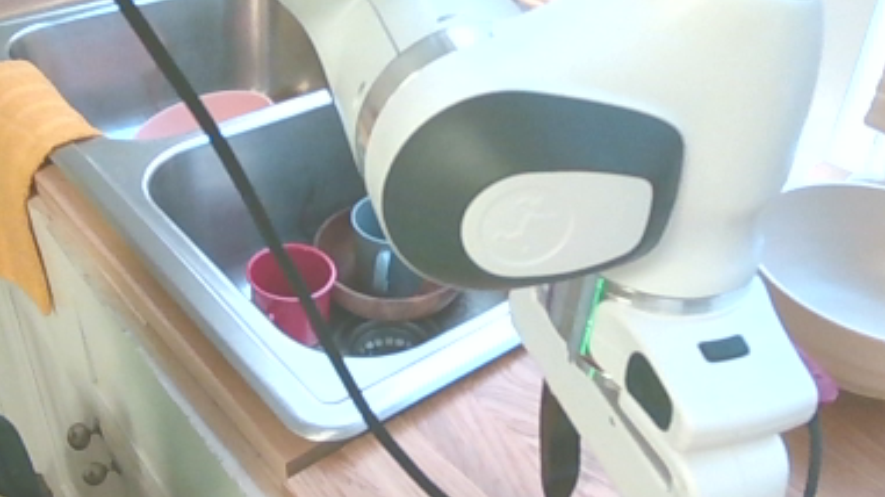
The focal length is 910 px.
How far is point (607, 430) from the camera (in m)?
0.439
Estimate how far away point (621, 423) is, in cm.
42.5
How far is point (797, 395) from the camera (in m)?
0.361
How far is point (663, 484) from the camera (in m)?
0.395
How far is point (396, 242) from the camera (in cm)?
33.5
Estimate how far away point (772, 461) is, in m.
0.368
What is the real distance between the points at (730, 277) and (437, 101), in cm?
14.9
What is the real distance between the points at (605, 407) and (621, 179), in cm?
16.5
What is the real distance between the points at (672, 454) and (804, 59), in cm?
16.0
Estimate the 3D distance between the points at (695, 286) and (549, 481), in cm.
21.8
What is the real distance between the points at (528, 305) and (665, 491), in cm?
14.4
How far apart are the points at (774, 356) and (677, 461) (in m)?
0.059
